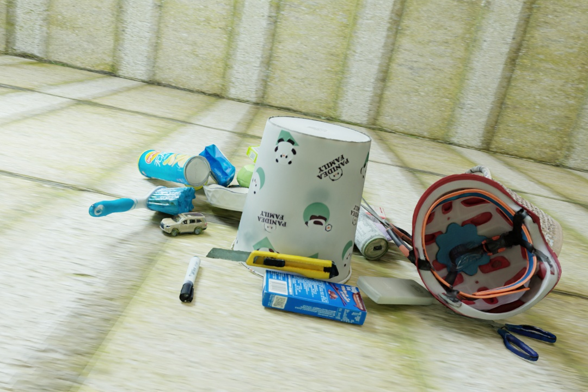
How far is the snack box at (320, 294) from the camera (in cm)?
78.2
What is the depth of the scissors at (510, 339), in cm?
81.6
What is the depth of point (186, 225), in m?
0.942
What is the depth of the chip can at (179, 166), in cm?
116.3
